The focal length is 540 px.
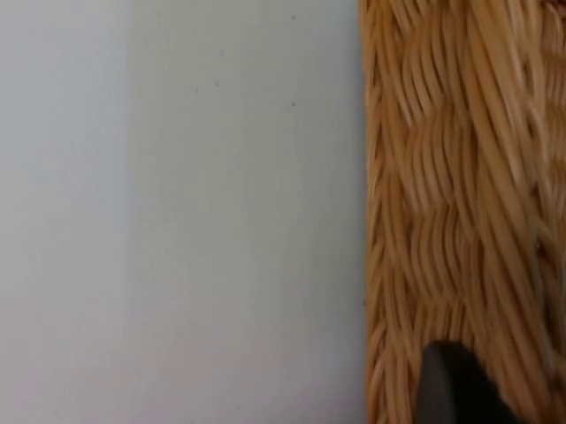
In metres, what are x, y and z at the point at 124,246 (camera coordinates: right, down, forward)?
(-0.048, 0.007, 0.162)

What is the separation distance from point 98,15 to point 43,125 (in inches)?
1.78

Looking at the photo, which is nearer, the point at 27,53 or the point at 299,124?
the point at 27,53

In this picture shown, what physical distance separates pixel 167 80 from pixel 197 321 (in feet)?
0.271

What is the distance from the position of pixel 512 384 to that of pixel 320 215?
0.125m

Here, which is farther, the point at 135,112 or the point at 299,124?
the point at 299,124

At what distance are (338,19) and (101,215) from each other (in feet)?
0.534

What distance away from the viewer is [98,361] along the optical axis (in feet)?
0.487

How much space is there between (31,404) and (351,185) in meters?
0.154

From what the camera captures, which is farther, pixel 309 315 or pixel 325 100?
pixel 325 100

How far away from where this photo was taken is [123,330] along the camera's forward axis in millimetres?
155

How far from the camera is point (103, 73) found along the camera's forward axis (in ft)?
0.562

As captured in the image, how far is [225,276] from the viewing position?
0.184 m

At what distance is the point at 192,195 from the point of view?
183 millimetres

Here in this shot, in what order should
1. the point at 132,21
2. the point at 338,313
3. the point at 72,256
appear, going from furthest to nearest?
the point at 338,313 → the point at 132,21 → the point at 72,256

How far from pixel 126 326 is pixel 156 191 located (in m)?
0.044

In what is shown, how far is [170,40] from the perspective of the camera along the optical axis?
0.193 m

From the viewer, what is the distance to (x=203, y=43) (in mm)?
203

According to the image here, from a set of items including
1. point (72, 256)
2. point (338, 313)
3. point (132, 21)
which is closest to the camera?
point (72, 256)

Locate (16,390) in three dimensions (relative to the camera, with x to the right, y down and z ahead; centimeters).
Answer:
(-6.6, 4.1, 13.3)

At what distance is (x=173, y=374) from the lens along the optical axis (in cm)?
16.3

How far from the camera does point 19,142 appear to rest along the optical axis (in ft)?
0.487

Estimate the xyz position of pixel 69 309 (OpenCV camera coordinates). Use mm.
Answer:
(-58, 24, 147)
